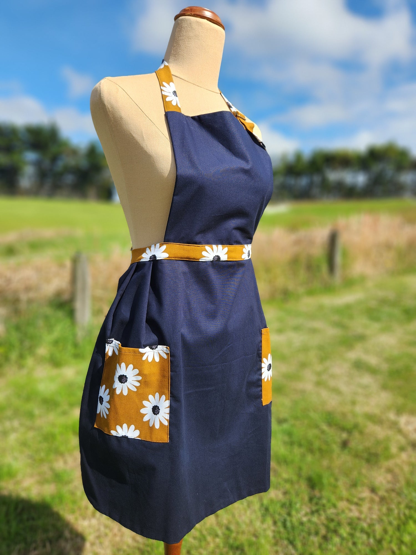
Any idea how wide the dress form at <148, 125> is?
A. 11.2 centimeters
B. 36.2 centimeters
C. 20.1 centimeters
Answer: B
Can I get the width of the patch pocket at <135, 392>?
A. 30.2 centimeters
B. 6.6 centimeters
C. 10.9 centimeters
D. 18.2 centimeters
Answer: D
Distance of the dress form at <148, 125> relative to the apron waist tie at <191, 252>?
A. 78.5 centimeters
B. 27.4 centimeters
C. 46.4 centimeters
D. 16.2 centimeters
Answer: B
Need the apron at <185, 344>'s length.
A. 44.4 centimeters
B. 193.4 centimeters
C. 92.6 centimeters
Answer: C
